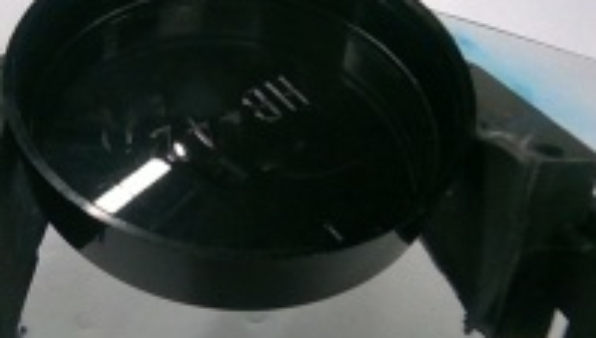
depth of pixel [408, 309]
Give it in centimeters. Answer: ~14.0 centimeters
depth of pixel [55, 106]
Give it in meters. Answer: ~0.076 meters
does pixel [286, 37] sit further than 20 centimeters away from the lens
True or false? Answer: False
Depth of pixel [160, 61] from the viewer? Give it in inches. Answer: ~3.2 inches
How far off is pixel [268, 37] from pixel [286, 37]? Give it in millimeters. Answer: ~2 millimeters
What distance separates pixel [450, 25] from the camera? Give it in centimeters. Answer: ~17.8 centimeters
